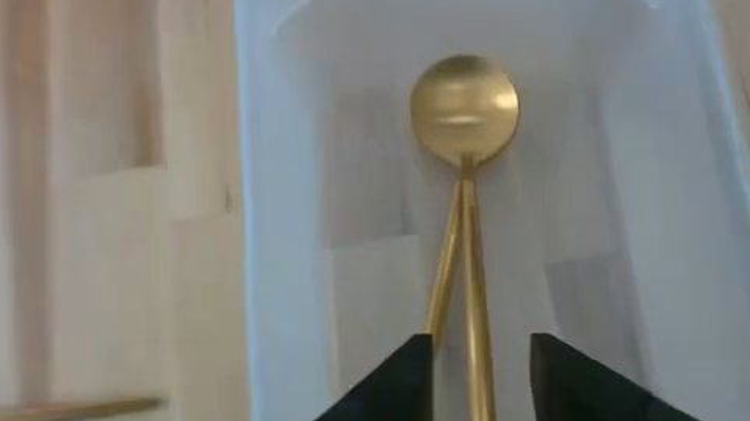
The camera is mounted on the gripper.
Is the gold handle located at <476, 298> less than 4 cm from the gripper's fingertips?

no

